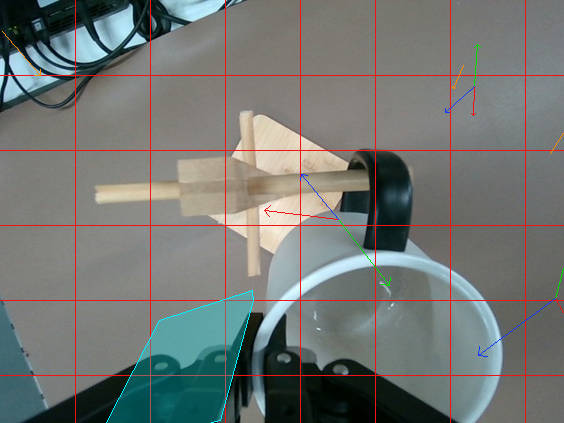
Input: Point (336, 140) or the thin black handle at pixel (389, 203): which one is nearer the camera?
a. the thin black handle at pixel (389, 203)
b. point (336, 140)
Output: a. the thin black handle at pixel (389, 203)
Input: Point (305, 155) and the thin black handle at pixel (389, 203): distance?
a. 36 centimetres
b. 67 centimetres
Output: a. 36 centimetres
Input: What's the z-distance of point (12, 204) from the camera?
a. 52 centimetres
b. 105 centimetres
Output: a. 52 centimetres
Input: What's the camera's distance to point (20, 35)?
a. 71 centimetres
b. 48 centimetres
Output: b. 48 centimetres
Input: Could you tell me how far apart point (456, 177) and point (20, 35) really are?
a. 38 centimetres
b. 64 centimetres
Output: b. 64 centimetres
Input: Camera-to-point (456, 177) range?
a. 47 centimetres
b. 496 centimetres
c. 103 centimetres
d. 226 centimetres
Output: a. 47 centimetres
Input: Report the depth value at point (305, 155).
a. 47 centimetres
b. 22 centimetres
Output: a. 47 centimetres
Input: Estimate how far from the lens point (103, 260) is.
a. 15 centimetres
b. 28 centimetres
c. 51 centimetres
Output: c. 51 centimetres
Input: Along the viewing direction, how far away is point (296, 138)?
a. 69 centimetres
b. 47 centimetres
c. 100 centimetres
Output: b. 47 centimetres
